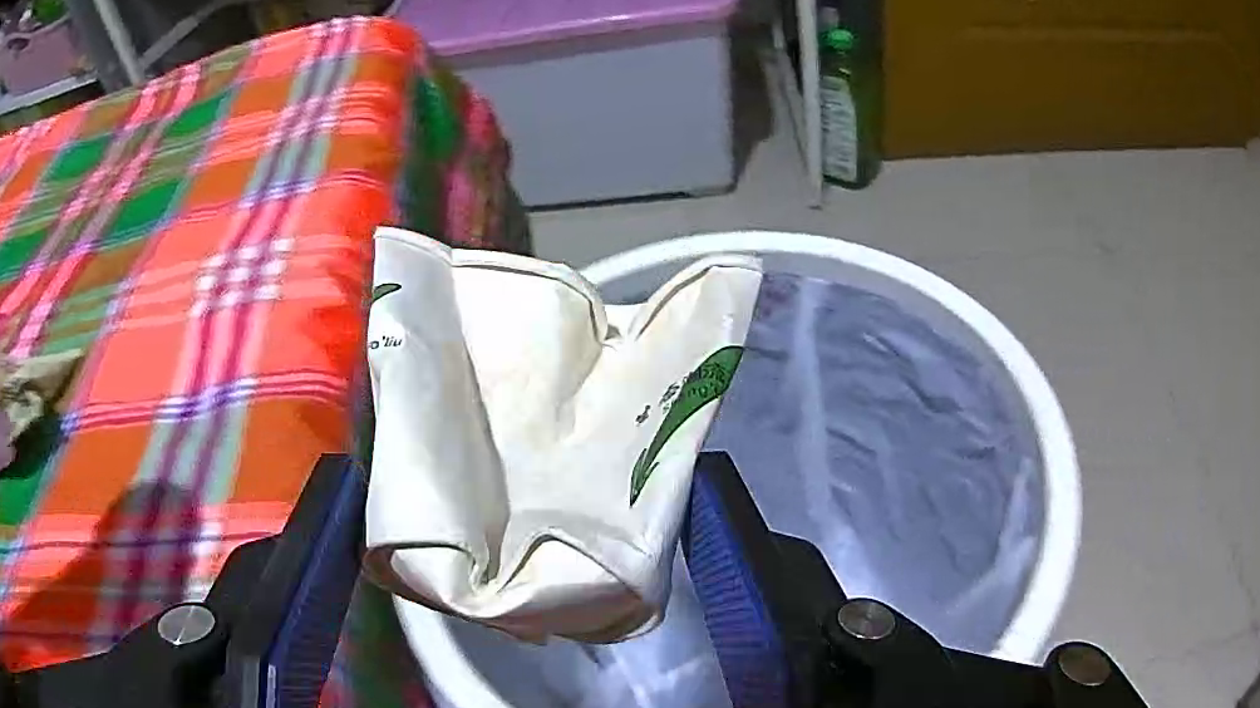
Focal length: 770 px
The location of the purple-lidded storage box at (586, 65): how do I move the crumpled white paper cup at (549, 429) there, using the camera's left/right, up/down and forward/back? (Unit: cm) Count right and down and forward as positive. [+8.9, -31.8, +89.6]
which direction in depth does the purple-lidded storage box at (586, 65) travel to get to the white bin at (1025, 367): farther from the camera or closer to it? closer
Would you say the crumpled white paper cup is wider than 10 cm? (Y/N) N
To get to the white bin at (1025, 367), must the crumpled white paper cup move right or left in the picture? right
